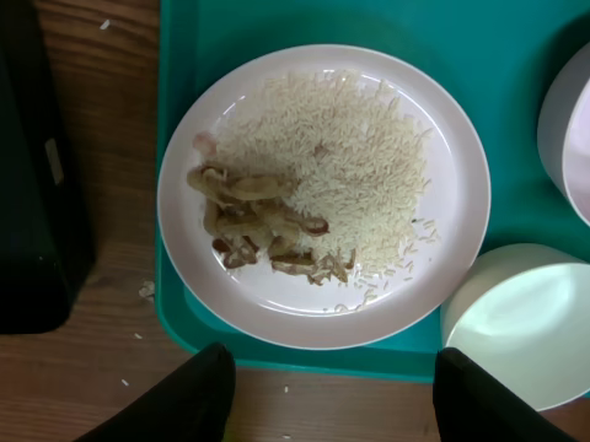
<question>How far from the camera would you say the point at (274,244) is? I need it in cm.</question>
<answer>23.3 cm.</answer>
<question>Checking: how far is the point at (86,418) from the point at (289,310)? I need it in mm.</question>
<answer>193 mm.</answer>
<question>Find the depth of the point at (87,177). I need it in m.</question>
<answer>0.241 m.</answer>
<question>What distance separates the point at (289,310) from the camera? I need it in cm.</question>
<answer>26.8 cm.</answer>
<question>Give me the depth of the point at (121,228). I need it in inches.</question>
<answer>10.0 in.</answer>
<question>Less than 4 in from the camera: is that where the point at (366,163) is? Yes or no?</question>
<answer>No.</answer>
